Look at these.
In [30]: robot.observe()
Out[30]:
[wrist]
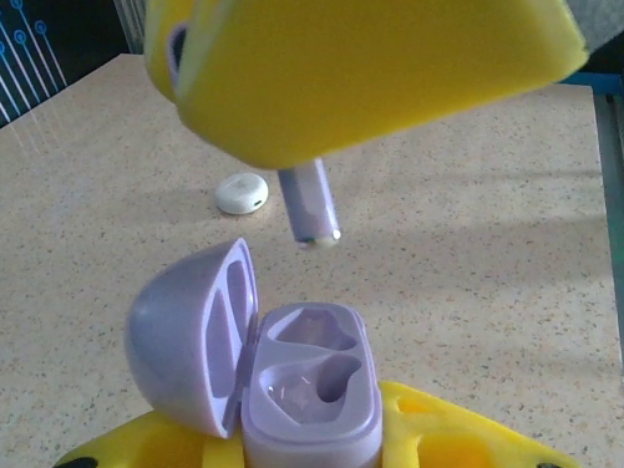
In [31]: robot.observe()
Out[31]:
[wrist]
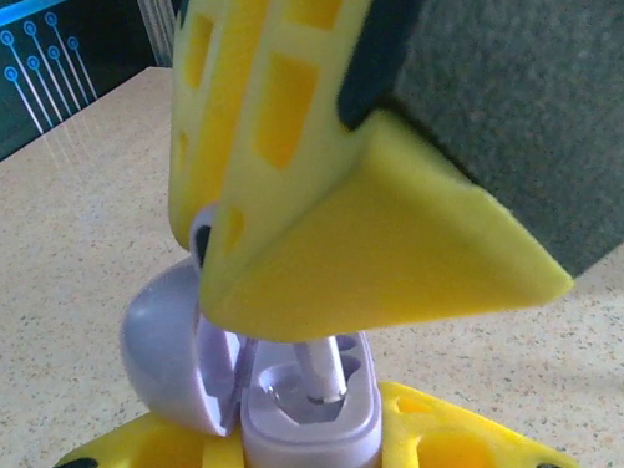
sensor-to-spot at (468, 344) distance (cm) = 33.2
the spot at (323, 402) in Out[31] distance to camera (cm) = 6.9
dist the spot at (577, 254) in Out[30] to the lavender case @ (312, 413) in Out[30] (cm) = 36.8
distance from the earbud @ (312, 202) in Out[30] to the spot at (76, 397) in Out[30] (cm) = 31.5
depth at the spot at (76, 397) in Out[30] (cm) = 31.4
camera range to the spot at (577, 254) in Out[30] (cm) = 37.4
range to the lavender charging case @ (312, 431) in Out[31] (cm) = 6.2
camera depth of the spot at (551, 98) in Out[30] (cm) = 56.4
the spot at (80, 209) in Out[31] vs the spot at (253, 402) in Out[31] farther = spot at (80, 209) in Out[31]
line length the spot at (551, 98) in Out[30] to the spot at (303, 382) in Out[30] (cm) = 59.2
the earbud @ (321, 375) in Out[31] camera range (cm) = 6.8
